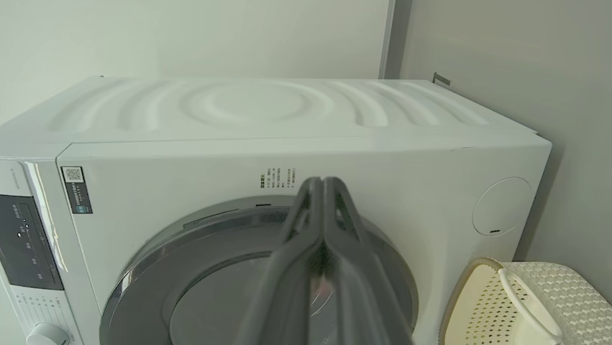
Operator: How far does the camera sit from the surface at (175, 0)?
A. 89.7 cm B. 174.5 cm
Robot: A
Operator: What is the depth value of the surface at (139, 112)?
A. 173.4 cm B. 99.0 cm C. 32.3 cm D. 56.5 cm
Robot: D
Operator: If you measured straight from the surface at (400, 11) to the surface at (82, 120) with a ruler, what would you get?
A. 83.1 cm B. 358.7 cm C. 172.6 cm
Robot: A
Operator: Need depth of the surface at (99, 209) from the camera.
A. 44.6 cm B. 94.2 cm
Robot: A
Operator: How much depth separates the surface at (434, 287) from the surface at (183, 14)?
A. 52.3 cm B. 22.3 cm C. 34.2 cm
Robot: C
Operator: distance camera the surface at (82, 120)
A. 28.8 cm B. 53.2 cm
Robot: B
